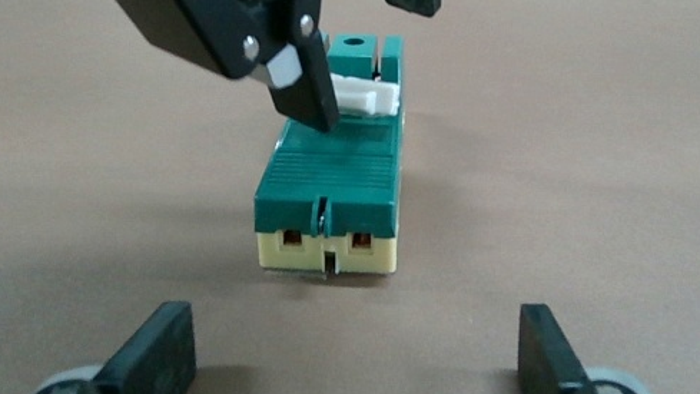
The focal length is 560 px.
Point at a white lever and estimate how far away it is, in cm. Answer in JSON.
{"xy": [365, 95], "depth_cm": 19.1}
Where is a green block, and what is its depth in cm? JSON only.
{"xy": [334, 169], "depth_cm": 17.9}
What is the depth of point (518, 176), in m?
0.232
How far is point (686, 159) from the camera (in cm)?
24.8
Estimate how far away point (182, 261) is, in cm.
18.3
